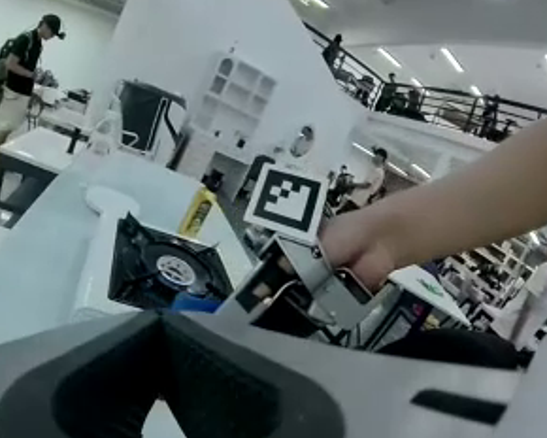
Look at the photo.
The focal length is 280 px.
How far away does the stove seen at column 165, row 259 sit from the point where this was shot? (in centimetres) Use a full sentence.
Looking through the camera, the stove seen at column 165, row 259 is about 44 cm away.
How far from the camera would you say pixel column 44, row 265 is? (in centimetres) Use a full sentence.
Pixel column 44, row 265 lies at roughly 35 cm from the camera.
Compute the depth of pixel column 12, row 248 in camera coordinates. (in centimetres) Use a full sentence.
Along the camera's viewing axis, pixel column 12, row 248 is 33 cm out.
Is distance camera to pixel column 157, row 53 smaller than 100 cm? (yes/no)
no
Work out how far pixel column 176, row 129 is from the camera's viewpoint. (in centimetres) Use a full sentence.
The range from the camera to pixel column 176, row 129 is 272 cm.
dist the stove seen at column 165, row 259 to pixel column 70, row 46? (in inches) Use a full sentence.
Measured in 3D, the distance from the stove seen at column 165, row 259 to pixel column 70, row 46 is 239 in.
